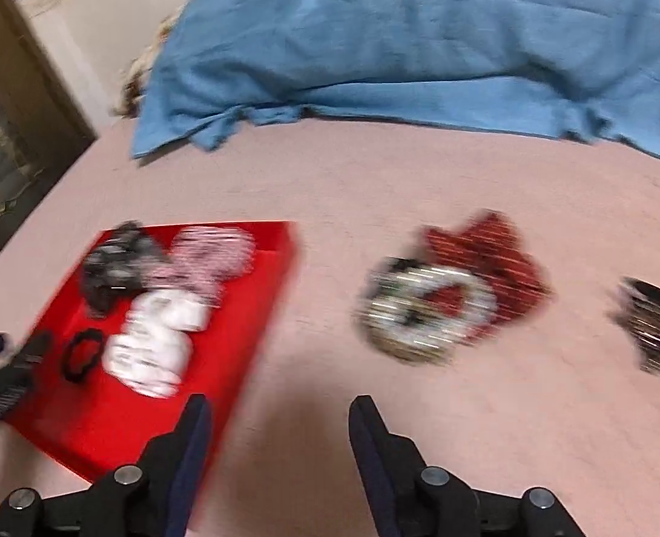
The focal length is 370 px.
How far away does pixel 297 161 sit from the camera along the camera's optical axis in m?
0.433

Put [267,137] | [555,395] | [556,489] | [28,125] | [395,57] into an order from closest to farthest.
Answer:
[556,489]
[555,395]
[395,57]
[267,137]
[28,125]

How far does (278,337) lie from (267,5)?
1.798 feet

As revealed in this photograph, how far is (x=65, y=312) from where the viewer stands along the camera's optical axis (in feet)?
1.024

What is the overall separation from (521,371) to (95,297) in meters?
0.342

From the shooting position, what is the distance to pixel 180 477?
0.073 m

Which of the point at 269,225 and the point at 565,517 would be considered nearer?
the point at 565,517

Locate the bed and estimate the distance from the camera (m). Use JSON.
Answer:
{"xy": [528, 465], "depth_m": 0.167}

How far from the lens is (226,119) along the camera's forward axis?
0.521 m

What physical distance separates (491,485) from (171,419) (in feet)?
0.692

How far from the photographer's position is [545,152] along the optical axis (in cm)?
35.5

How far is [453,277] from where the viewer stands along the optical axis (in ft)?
0.785

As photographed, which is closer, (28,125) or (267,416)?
(267,416)

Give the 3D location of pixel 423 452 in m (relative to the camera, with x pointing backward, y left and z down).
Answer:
(-0.188, -0.056, 0.102)

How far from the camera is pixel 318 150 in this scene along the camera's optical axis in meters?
0.440

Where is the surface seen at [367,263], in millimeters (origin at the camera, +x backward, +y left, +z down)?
(-296, -30, -4)

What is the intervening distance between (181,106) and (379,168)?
0.391 m

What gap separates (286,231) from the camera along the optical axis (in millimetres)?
286
